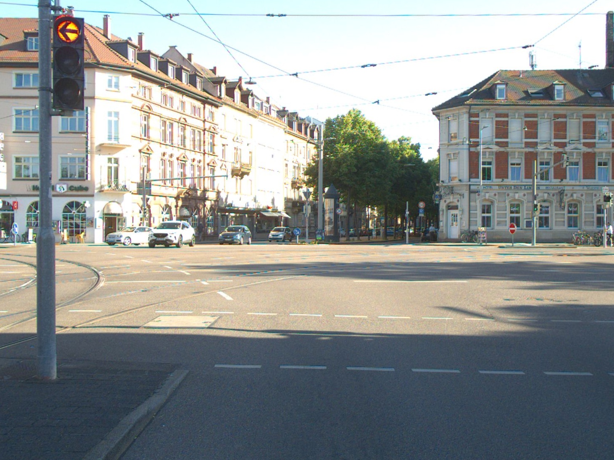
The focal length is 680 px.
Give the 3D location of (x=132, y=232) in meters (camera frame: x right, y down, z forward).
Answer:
(-13.09, 0.15, 51.18)

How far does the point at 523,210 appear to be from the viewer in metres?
57.5

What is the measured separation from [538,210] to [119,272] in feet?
134

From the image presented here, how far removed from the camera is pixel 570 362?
24.4 ft

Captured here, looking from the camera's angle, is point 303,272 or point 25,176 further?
point 25,176

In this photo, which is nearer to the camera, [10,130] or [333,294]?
[333,294]

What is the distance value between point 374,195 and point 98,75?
34.7 m

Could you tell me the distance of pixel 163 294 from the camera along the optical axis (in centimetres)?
1332

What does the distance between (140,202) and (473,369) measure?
5633 centimetres

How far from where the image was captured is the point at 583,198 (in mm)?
57313

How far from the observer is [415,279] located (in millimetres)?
17317

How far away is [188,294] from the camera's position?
1330 cm

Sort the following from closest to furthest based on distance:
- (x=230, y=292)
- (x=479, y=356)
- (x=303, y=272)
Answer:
(x=479, y=356) < (x=230, y=292) < (x=303, y=272)

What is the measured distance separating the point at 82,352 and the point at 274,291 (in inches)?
265

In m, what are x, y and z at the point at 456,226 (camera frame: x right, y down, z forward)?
(12.97, -0.32, 58.66)

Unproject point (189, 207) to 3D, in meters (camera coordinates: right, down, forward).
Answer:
(-12.04, -2.18, 69.91)

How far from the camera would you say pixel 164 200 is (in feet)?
215

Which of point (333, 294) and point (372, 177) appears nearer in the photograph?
point (333, 294)

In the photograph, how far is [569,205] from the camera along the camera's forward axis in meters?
58.0

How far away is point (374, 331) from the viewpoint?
9.28 metres

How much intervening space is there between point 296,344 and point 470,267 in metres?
14.2

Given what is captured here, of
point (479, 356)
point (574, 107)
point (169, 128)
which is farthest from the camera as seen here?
point (169, 128)

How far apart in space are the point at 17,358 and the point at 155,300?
4976 millimetres
